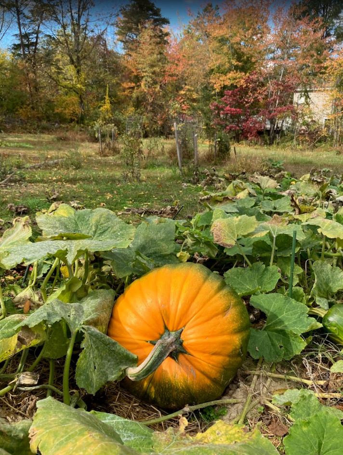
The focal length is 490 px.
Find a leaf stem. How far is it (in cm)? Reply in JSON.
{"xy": [192, 409], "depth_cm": 113.1}
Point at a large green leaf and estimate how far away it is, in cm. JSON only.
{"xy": [73, 235], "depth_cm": 120.9}
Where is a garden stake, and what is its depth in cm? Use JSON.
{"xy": [292, 264], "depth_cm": 140.1}
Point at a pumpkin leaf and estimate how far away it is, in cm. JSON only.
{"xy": [76, 312], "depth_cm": 111.7}
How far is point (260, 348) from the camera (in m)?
1.286
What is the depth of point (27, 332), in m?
1.125
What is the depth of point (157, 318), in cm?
123.1
